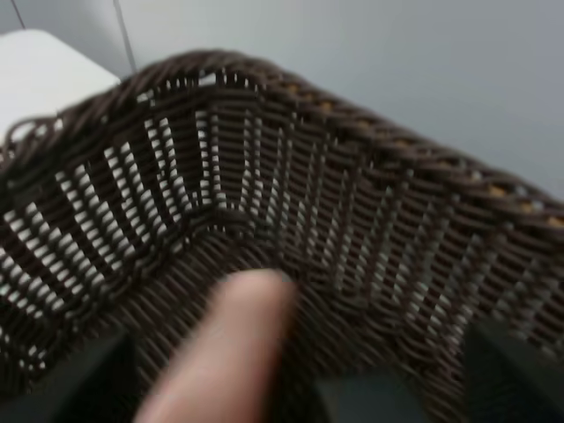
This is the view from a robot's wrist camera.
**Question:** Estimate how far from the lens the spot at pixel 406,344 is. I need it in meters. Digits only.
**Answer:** 0.276

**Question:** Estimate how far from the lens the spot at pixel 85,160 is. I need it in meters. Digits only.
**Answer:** 0.246

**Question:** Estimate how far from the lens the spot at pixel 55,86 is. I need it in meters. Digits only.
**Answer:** 0.430

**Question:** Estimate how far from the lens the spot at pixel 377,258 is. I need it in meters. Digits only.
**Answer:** 0.271

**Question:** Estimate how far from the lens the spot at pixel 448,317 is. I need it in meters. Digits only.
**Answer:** 0.260

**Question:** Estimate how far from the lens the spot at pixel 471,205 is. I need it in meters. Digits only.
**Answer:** 0.221

